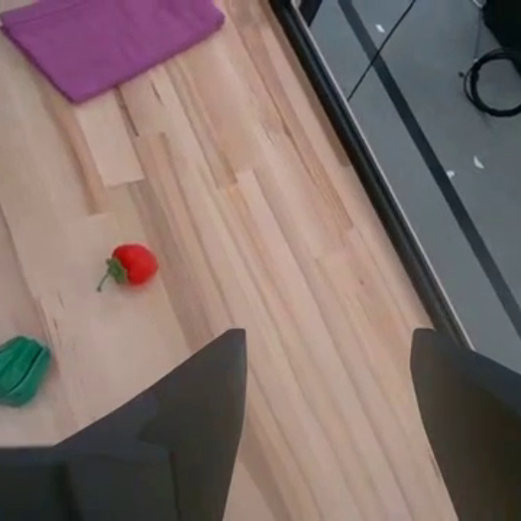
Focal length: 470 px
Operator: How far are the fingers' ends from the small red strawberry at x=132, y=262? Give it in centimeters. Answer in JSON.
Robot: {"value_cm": 35}
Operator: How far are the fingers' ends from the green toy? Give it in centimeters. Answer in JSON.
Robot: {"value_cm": 34}
